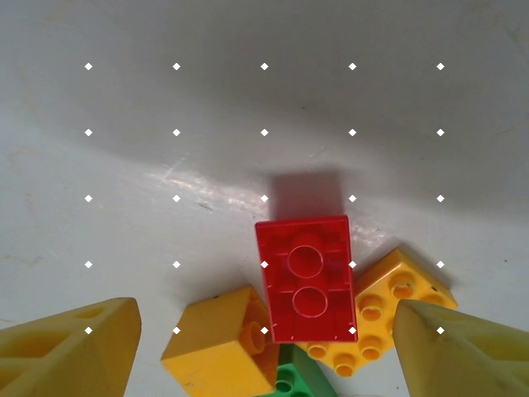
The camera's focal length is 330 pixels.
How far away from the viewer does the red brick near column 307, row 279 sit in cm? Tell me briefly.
Estimated at 11.6 centimetres.
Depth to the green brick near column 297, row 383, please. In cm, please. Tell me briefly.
Maybe 14.3 centimetres.
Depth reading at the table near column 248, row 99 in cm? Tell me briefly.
11.2 centimetres.
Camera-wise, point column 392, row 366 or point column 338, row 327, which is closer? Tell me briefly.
Point column 338, row 327, I think.
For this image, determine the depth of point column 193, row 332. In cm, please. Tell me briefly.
Roughly 13.9 centimetres from the viewpoint.
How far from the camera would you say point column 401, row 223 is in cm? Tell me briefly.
It's 12.4 centimetres away.
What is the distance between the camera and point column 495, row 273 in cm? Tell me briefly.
The depth is 12.7 centimetres.
